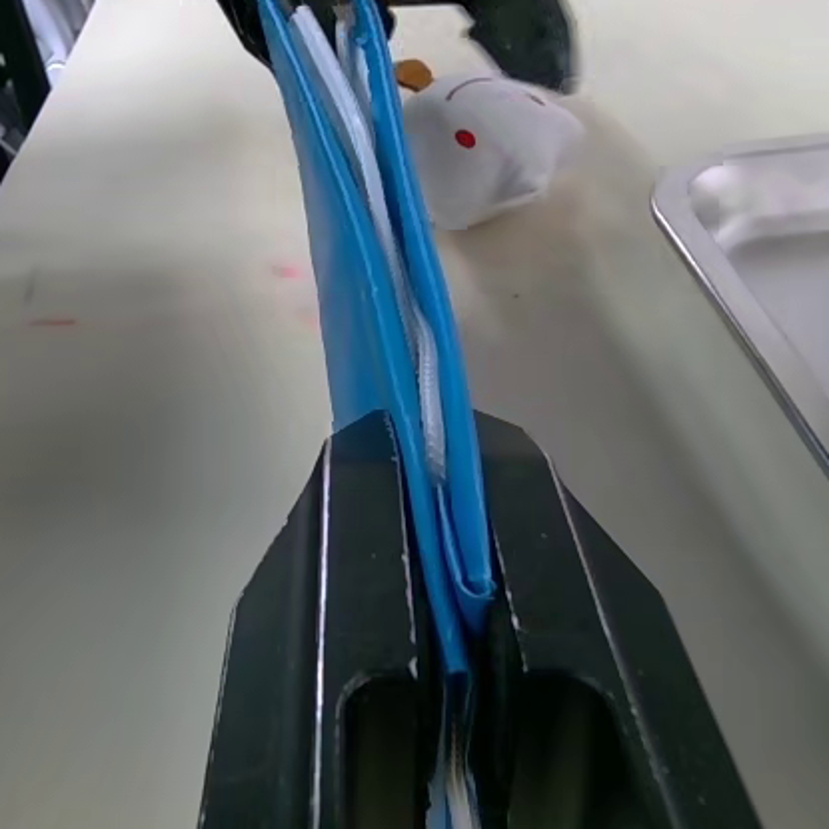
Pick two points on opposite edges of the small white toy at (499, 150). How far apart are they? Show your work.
Actual size ~ 4.6 cm
Endpoints: (469, 75), (521, 205)
Apparent size = sqrt((521 - 469)**2 + (205 - 75)**2) = 140 px
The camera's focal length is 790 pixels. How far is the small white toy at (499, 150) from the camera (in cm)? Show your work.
Distance = focal length * actual size / apparent size = 790 * 4.6 / 140 = 26.0 cm
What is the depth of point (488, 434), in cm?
8.2
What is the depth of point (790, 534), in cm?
17.6
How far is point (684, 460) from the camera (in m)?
0.20
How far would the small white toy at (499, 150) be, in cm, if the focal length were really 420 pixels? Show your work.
Distance = focal length * actual size / apparent size = 420 * 4.6 / 140 = 13.8 cm
